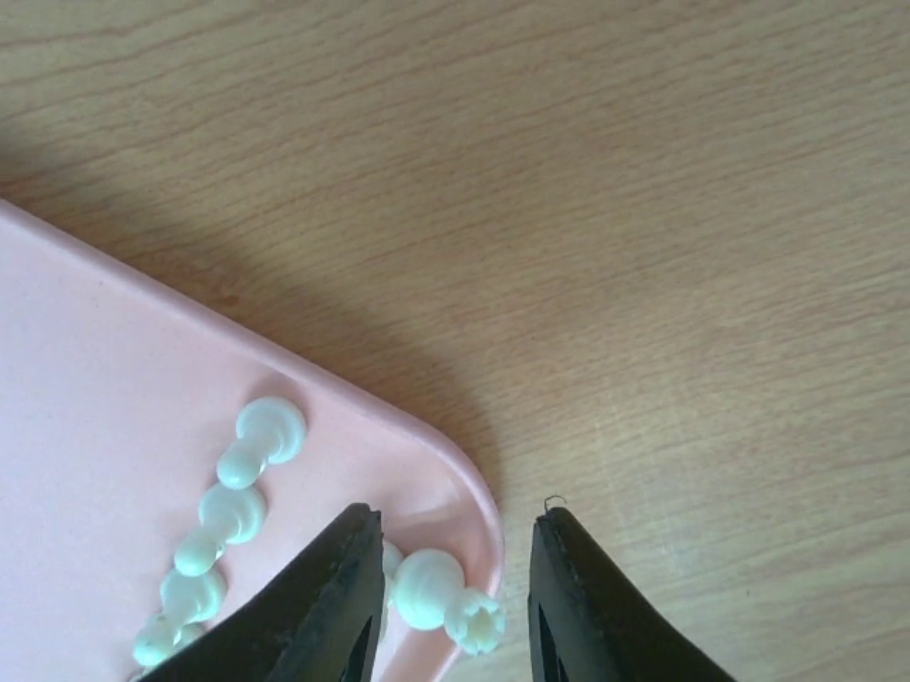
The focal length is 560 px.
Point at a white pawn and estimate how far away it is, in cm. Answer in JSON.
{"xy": [270, 422], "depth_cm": 12.4}
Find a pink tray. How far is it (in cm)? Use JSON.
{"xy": [128, 382], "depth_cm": 13.0}
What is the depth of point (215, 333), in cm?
12.2
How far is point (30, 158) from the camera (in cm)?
12.1
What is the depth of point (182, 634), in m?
0.138
